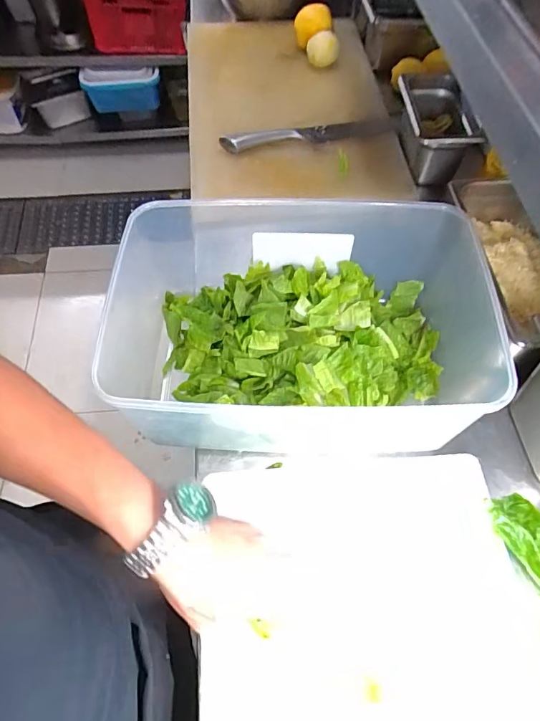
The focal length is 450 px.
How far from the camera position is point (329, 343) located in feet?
1.707

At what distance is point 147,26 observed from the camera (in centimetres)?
161.8

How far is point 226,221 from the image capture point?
2.312 feet

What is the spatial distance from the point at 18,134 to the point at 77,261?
718 mm

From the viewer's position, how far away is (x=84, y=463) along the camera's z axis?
335 mm

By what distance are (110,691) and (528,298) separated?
569mm

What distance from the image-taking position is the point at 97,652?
0.954 feet

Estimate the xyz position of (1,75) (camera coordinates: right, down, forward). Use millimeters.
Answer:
(-1075, -1138, 1815)

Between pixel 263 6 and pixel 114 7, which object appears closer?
pixel 263 6

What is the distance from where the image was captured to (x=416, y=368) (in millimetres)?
535

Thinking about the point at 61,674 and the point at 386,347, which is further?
the point at 386,347

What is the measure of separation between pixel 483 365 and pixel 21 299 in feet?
5.664

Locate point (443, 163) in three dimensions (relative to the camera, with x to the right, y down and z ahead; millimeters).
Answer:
(265, -300, 692)

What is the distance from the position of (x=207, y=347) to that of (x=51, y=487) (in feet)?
0.864

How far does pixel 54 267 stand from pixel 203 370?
151.8 cm

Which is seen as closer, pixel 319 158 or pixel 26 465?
pixel 26 465

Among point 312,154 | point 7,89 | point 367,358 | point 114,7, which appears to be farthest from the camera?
point 7,89

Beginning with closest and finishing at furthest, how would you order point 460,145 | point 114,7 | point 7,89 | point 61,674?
1. point 61,674
2. point 460,145
3. point 114,7
4. point 7,89

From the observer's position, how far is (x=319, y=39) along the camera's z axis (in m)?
0.809

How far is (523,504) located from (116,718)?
416 millimetres

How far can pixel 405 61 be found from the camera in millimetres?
808

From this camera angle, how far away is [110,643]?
1.029 ft

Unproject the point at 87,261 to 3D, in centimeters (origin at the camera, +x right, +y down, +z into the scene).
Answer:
(-72.0, -38.8, 178.7)
